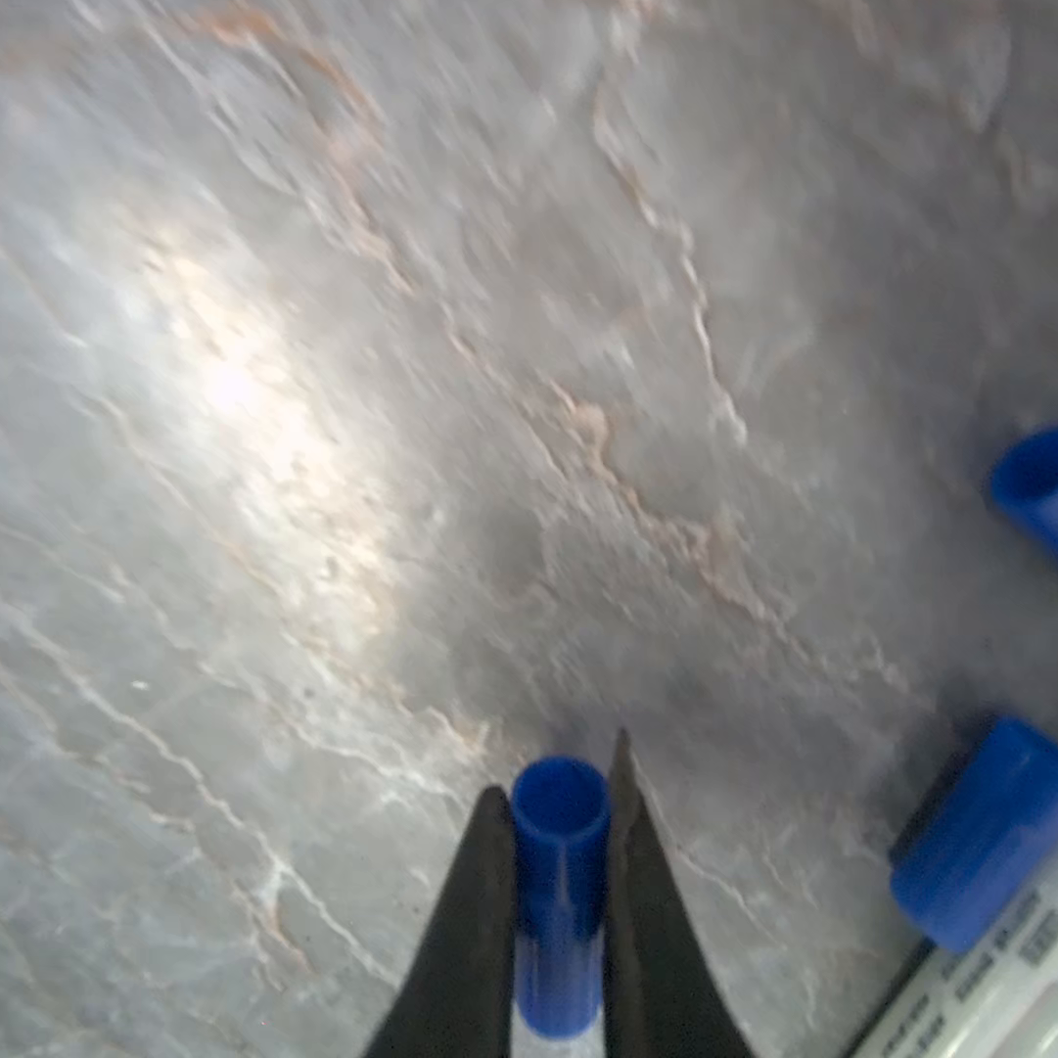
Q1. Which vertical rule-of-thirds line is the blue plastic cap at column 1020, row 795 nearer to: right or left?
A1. Right.

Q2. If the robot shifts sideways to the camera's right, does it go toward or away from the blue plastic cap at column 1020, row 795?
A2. Toward.

